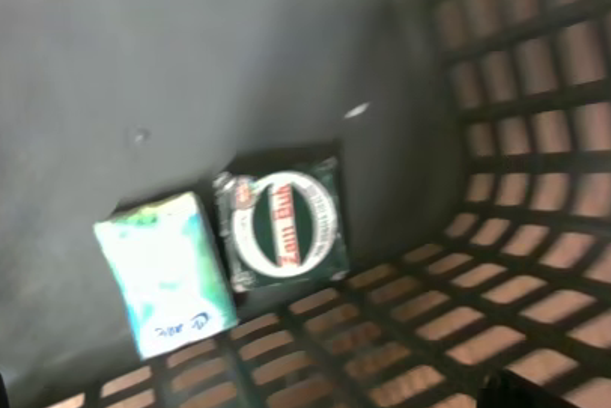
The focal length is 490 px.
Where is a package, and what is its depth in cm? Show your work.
Location: (157, 246)
Edges: (143, 206), (192, 341)
Apparent size = √((192 - 143)² + (341 - 206)²) = 144 px
Physical size ≈ 7.3 cm
Depth = focal length · physical size / apparent size = 490 · 7.3 / 144 = 24.8 cm
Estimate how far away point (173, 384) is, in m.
0.24
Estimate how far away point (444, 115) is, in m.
0.29
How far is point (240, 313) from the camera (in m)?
0.28
